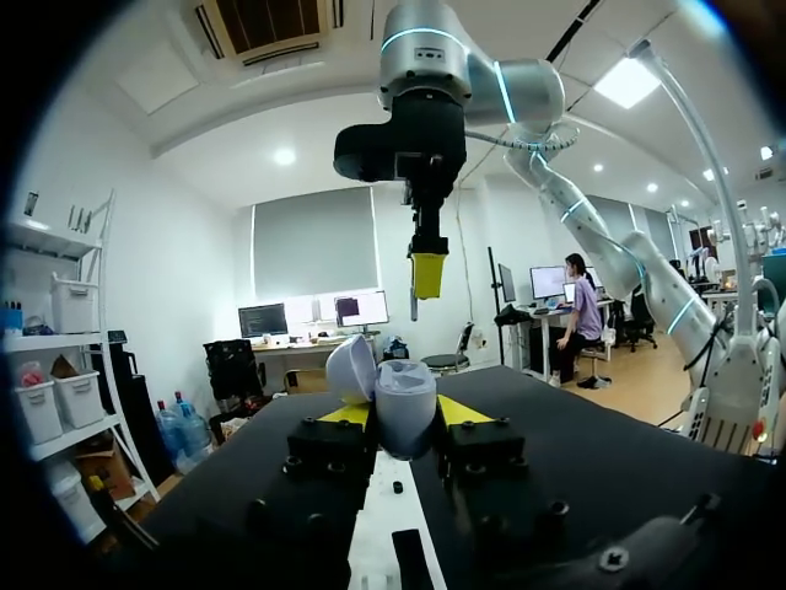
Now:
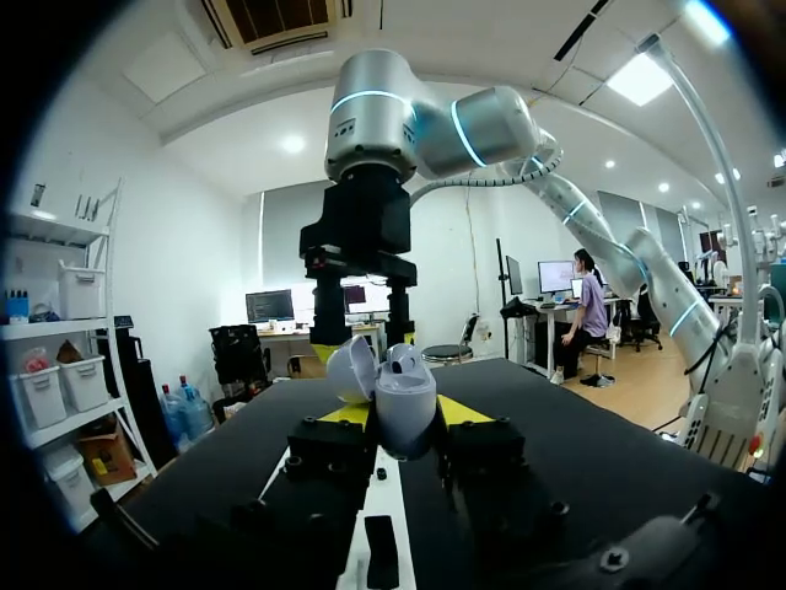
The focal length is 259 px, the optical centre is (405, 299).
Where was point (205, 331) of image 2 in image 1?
[199, 346]
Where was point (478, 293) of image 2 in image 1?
[471, 302]
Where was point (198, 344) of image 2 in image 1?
[192, 360]
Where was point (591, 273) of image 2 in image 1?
[583, 277]
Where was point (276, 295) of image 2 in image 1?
[270, 309]
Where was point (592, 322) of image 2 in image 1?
[586, 325]
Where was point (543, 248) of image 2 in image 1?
[534, 255]
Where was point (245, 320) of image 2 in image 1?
[238, 335]
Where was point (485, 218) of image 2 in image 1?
[476, 227]
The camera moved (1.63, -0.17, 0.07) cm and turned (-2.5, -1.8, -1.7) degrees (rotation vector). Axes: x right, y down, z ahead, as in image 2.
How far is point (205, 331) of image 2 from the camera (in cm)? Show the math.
Match in image 1: (199, 346)
Lens distortion: too large to triangulate
Depth: about 203.7 cm
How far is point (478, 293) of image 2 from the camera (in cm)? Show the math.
Match in image 1: (471, 302)
Lens distortion: small
Corrected for the turn = (471, 302) rotated by (2.5, 1.8, 1.7) degrees = (480, 293)
Parallax in x = 480 - 478 = 2 px, too small to triangulate
Depth: about 304.1 cm
